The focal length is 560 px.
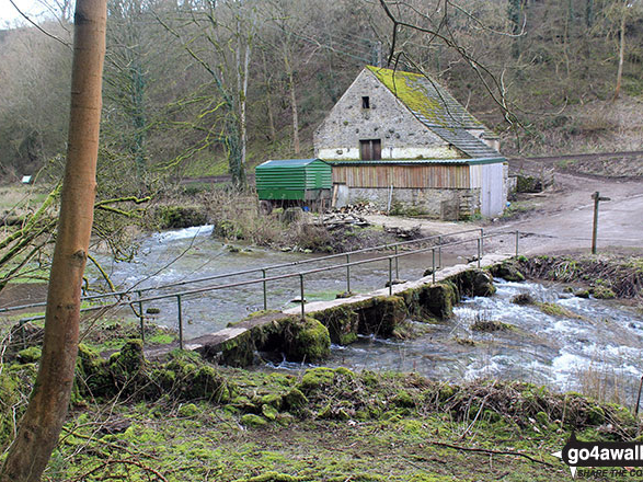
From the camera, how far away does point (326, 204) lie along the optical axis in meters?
27.2

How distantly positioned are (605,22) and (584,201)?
24821 millimetres

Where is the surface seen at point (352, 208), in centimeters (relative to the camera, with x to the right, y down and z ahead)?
(148, -156, 2678)

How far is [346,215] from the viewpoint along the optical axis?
24057 mm

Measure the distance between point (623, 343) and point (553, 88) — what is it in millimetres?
36575

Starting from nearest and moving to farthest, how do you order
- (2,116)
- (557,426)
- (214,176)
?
(557,426) < (2,116) < (214,176)

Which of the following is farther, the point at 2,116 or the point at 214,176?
the point at 214,176

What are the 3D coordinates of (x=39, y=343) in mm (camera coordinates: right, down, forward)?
(-3235, 1177, 6495)

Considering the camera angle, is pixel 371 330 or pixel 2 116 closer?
pixel 371 330

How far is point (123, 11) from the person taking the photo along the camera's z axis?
81.9ft

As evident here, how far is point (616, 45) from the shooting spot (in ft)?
135

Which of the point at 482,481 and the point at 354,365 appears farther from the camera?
the point at 354,365

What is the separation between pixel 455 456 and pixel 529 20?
1908 inches

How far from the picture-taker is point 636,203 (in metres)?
23.6

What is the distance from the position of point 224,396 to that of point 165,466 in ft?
5.64

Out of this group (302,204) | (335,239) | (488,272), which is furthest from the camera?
(302,204)

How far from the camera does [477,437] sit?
199 inches

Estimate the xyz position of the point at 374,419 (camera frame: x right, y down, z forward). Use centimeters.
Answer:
(53, 180, 563)

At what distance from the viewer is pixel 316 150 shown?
1142 inches

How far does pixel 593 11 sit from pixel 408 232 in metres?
33.4

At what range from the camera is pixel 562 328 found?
10.9 m

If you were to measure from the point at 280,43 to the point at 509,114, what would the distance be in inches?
1549

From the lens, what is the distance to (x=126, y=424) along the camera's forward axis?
4836mm
